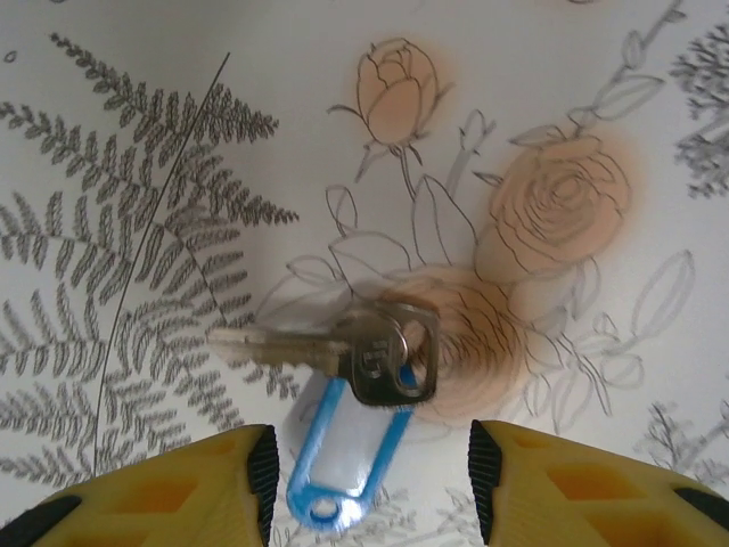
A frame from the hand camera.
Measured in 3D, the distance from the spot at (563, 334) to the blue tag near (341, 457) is six centimetres.
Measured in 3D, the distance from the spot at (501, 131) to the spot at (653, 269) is four centimetres.
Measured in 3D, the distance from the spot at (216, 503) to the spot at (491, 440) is five centimetres.
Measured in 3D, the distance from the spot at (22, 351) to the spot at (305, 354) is eight centimetres.
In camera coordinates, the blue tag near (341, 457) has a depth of twelve centimetres.
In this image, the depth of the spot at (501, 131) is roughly nine centimetres.
